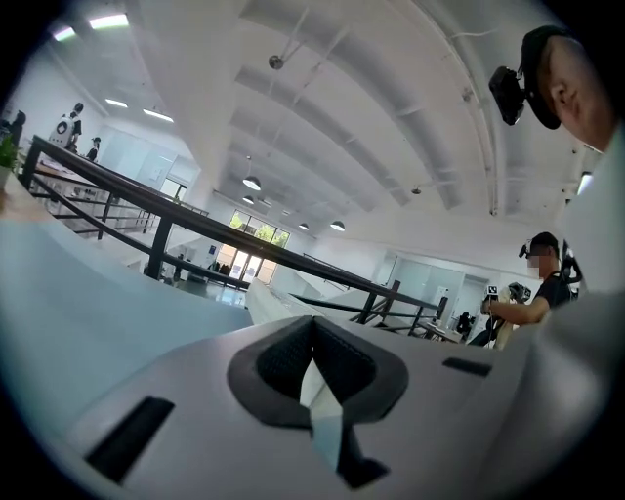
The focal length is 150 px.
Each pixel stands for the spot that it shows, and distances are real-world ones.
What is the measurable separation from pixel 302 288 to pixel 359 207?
4153 mm

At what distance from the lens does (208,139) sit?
2.68m

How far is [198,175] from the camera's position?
11.329 feet

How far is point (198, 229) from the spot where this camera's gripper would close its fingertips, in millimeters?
635

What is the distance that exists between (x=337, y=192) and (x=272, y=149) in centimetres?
236.6

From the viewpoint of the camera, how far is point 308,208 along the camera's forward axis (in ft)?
20.43

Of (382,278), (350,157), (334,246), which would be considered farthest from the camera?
(334,246)

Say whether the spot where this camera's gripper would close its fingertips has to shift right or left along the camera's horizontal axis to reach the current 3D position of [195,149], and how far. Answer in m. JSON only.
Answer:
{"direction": "left", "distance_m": 2.771}

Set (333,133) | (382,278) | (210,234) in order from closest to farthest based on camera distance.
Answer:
1. (210,234)
2. (333,133)
3. (382,278)

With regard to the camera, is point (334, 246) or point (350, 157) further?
point (334, 246)

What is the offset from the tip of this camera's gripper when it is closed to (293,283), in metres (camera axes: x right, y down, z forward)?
(-0.879, 1.613, 6.418)

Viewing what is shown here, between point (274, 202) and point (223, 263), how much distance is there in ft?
11.80

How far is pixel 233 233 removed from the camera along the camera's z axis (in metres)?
0.58

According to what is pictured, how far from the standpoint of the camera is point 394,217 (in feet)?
14.30

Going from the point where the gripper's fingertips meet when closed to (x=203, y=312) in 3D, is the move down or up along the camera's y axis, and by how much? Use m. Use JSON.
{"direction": "down", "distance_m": 0.142}

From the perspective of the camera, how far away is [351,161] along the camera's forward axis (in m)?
3.30

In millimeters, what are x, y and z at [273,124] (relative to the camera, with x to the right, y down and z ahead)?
(-898, -2846, 2780)

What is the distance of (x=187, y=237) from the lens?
383.4cm

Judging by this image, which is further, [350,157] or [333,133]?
[350,157]

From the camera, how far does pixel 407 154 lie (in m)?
2.38

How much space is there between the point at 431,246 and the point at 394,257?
2.09m

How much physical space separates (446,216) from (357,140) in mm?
3050

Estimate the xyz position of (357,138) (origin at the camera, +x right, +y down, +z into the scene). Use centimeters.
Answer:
(94.8, -228.9, 261.3)

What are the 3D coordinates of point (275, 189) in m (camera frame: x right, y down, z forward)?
(-1.422, -2.211, 5.401)

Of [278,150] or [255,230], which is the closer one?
[278,150]

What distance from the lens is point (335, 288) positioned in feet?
18.45

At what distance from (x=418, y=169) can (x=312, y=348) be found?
12.520ft
